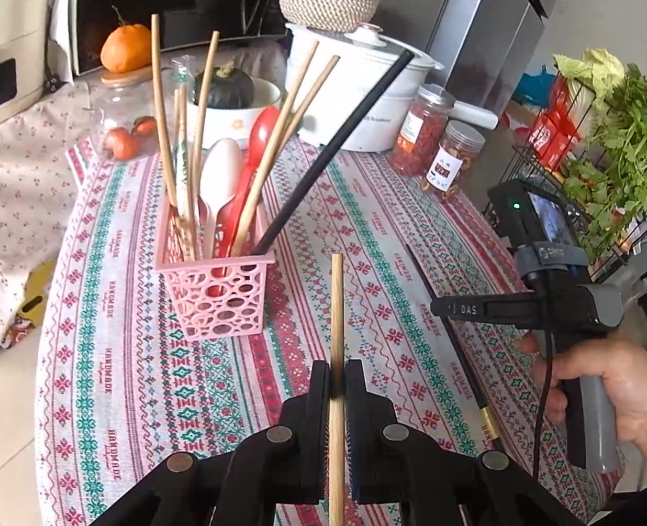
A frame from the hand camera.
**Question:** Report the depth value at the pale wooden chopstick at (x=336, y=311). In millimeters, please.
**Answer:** Looks like 138 mm.

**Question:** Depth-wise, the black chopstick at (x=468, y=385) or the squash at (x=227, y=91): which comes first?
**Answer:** Closer: the black chopstick

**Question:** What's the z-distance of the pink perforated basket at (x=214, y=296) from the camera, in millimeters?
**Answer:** I'd say 221 mm.

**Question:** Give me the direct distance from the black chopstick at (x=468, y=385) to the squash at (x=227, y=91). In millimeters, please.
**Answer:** Just about 464 mm.

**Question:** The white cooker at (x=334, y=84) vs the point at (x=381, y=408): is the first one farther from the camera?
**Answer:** yes

